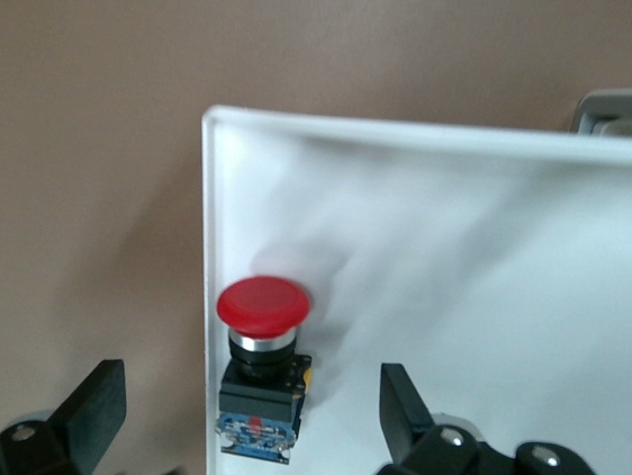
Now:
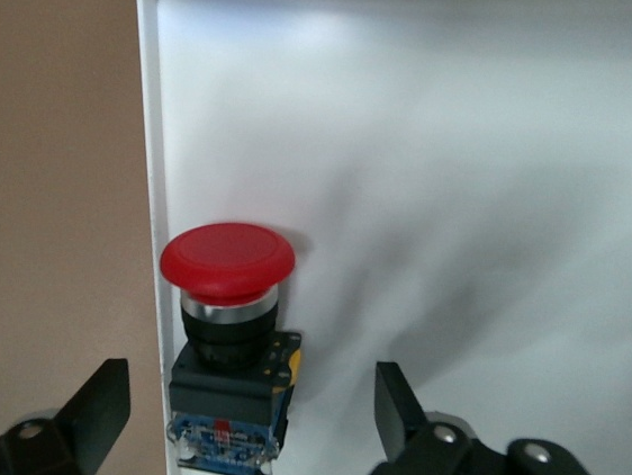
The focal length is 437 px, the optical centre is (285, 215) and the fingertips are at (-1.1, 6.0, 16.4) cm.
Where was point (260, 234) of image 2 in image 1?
[286, 288]
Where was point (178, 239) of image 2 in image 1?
[228, 289]
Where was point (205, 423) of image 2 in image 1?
[243, 420]
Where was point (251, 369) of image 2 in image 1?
[277, 383]
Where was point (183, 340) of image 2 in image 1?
[228, 360]
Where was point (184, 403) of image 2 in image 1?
[229, 406]
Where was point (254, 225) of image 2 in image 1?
[282, 280]
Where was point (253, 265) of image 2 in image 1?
[281, 311]
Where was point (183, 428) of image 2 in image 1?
[227, 423]
